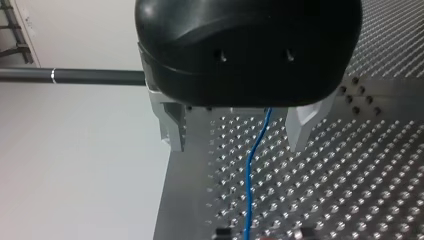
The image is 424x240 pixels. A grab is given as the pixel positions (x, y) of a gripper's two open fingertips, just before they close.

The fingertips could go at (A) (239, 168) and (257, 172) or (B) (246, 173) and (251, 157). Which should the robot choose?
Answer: A

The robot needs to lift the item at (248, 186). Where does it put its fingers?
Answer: [[237, 163], [260, 167]]

